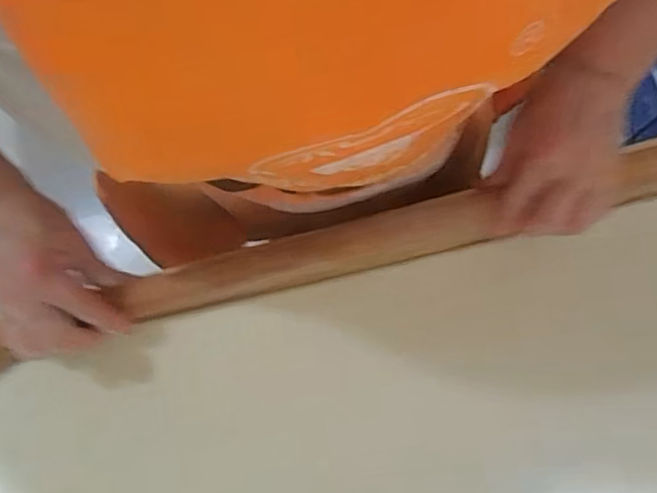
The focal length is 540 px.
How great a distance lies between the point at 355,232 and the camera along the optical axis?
16.62 inches

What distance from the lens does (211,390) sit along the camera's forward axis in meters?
0.483

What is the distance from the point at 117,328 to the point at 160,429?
0.330ft

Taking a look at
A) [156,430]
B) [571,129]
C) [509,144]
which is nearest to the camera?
[571,129]

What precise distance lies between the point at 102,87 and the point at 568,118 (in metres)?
0.314

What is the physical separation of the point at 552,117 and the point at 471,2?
213 mm

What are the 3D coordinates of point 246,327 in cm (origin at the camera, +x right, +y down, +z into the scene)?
(-7.6, 7.5, 50.0)

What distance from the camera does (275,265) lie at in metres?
0.423

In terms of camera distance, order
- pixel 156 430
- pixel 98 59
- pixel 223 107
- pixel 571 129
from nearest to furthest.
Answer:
pixel 98 59
pixel 223 107
pixel 571 129
pixel 156 430

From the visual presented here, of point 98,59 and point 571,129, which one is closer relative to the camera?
point 98,59

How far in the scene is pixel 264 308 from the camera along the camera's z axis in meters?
0.507

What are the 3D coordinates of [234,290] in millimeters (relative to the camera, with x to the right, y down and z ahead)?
(-75, 35, 432)

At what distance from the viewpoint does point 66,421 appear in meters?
0.457

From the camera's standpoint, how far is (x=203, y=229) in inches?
24.83

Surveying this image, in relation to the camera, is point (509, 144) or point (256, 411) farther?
point (256, 411)

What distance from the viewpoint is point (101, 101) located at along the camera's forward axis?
0.205m

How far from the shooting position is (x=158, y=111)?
210 millimetres

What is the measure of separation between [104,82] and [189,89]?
0.030 m

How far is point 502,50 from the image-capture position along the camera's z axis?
22.3cm

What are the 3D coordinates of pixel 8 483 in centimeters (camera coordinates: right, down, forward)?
(-26.2, 19.4, 44.1)

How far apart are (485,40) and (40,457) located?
1.512 ft

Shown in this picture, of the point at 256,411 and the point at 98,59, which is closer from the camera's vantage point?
the point at 98,59

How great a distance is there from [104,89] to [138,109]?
0.014 m
